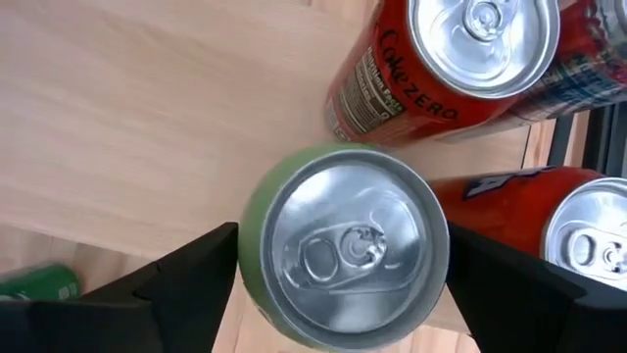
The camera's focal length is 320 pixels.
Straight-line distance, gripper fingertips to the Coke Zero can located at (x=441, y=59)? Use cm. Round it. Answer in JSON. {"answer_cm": 7}
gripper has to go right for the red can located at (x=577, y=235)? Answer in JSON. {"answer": true}
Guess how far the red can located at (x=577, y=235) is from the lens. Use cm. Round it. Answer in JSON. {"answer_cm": 11}
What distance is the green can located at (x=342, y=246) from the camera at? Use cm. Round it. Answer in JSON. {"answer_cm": 9}
